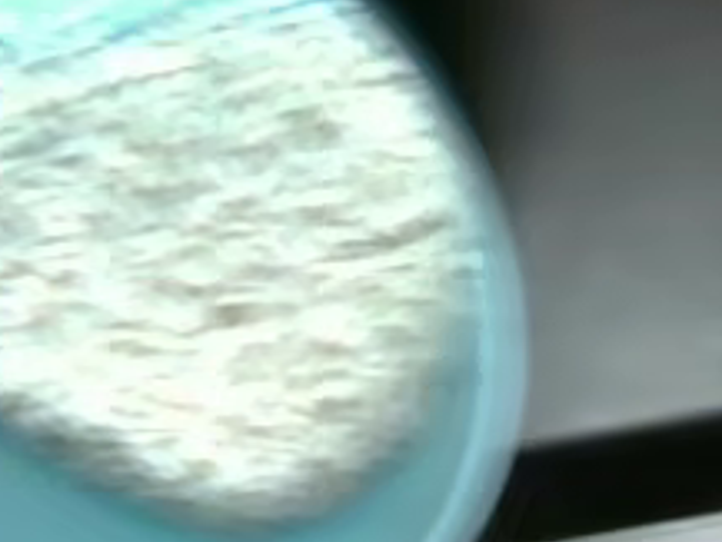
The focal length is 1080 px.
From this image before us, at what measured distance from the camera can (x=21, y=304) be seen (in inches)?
7.34

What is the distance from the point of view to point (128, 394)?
0.19 meters

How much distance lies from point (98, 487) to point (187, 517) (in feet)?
0.05

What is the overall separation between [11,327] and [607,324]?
0.308ft

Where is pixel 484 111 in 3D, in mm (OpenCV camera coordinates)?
(19, -25, 168)

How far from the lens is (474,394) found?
15.8cm

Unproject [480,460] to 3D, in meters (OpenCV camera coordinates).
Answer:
(0.016, 0.026, 0.149)

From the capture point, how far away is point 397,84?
0.16 meters

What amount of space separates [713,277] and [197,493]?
90mm

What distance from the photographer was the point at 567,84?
16.4 cm

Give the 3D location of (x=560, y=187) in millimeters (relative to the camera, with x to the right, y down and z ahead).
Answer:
(32, -13, 170)

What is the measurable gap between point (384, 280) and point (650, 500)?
6.6 cm

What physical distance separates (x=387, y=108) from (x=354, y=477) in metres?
0.06

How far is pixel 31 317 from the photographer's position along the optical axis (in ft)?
0.61

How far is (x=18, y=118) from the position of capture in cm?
17.5

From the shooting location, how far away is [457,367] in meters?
0.17

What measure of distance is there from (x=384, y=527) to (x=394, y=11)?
7.6 centimetres

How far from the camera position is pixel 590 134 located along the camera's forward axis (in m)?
0.17
